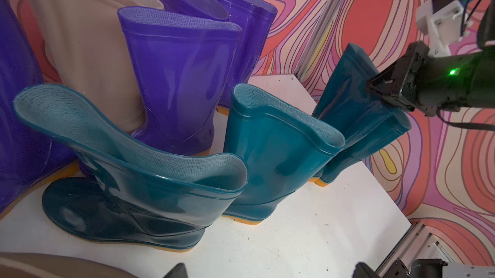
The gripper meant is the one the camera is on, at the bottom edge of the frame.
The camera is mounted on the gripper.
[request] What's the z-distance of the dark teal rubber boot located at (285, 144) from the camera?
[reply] 0.265m
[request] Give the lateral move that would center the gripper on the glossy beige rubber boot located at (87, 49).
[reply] 0.269m to the left
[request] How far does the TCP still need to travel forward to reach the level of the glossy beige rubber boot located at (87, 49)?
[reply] 0.262m
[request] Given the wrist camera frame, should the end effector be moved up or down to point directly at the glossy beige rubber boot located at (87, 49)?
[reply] up
